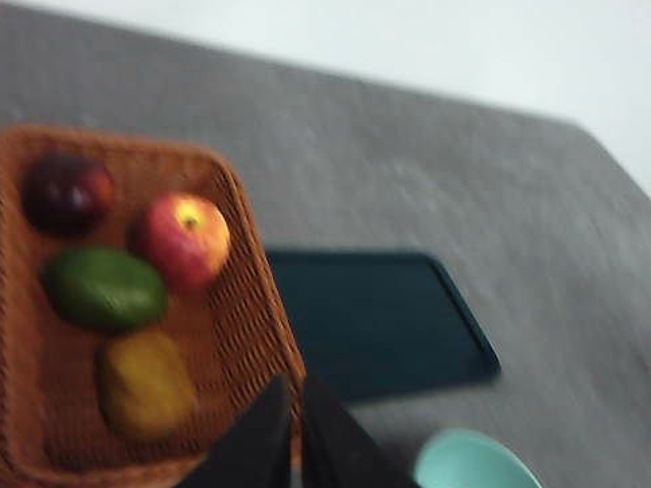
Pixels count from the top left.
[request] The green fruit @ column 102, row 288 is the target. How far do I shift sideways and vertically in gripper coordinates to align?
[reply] The sideways and vertical offset from the gripper's axis to the green fruit @ column 102, row 288 is 12.9 cm left and 9.7 cm down.
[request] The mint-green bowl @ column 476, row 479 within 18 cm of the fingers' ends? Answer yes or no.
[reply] no
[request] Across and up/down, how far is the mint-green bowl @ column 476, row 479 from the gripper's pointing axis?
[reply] It's 13.8 cm right and 26.4 cm down in the gripper's frame.
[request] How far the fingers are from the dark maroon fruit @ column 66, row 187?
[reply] My estimate: 36.3 cm.
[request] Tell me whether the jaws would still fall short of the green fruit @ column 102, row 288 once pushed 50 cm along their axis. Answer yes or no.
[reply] no
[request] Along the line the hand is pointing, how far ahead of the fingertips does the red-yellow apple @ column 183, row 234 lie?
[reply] The red-yellow apple @ column 183, row 234: 31.1 cm.
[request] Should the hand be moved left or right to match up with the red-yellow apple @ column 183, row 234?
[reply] left
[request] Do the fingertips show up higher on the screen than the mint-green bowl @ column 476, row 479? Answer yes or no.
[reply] Yes.
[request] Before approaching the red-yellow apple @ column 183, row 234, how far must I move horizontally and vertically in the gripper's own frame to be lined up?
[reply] You'd move 8.3 cm left and 7.6 cm down.
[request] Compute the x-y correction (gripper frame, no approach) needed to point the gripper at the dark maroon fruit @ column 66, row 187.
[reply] You'd move 16.6 cm left and 4.4 cm down.
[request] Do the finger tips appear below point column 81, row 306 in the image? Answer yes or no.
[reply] Yes.
